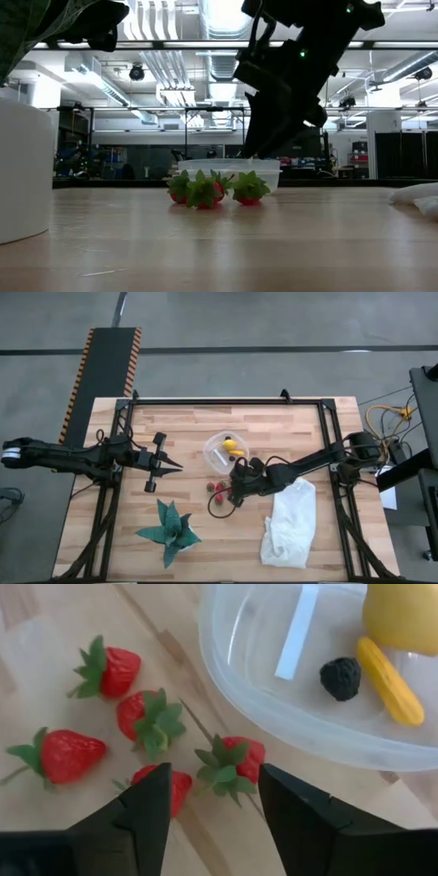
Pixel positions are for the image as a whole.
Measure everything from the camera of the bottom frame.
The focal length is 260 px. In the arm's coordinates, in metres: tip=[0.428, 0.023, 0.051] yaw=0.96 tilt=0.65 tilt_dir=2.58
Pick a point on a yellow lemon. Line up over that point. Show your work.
Yellow lemon: pixel (410, 615)
Spot straight below the gripper: (220, 781)
Gap right in the image ≈ 0.115 m
Gap up in the image ≈ 0.095 m
Image right, in the arm's axes = (cos(yaw), sin(yaw)) = (cos(0.96), sin(0.96)) = (0.574, 0.819)
Image up, in the arm's axes = (-sin(yaw), cos(yaw)) = (-0.819, 0.574)
Move = gap right · image right + gap up · image up = 0.115 · (0.574, 0.819) + 0.095 · (-0.819, 0.574) = (-0.012, 0.149) m
Goal = tip + move = (0.428, 0.023) + (-0.012, 0.149) = (0.416, 0.172) m
Length of the move = √((-0.012)² + 0.149²) = 0.149 m
Already lined up (within 0.02 m)? 0.149 ≥ 0.02, so no
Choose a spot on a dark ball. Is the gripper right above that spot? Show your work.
Dark ball: pixel (341, 677)
Spot straight below the gripper: (220, 781)
Gap right in the image ≈ 0.076 m
Gap up in the image ≈ 0.063 m
Image right, in the arm's axes = (cos(yaw), sin(yaw)) = (cos(0.96), sin(0.96)) = (0.574, 0.819)
Image up, in the arm's axes = (-sin(yaw), cos(yaw)) = (-0.819, 0.574)
Move = gap right · image right + gap up · image up = 0.076 · (0.574, 0.819) + 0.063 · (-0.819, 0.574) = (-0.008, 0.098) m
Goal = tip + move = (0.428, 0.023) + (-0.008, 0.098) = (0.420, 0.121) m
Length of the move = √((-0.008)² + 0.098²) = 0.098 m
Lined up (within 0.02 m)? 0.098 ≥ 0.02, so no
